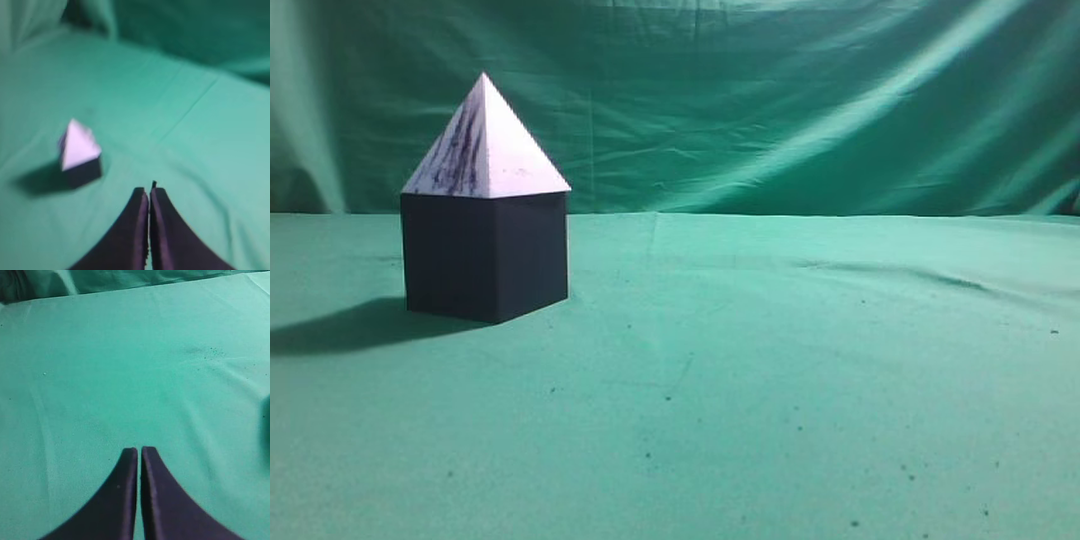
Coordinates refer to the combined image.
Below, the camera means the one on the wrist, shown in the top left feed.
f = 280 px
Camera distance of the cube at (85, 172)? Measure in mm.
468 millimeters
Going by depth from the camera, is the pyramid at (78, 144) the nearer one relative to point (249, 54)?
yep
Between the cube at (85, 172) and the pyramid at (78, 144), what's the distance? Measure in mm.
55 millimeters
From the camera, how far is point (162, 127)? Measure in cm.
59.2 centimeters
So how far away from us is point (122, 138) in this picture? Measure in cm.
57.3 centimeters
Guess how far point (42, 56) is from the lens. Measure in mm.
881 millimeters
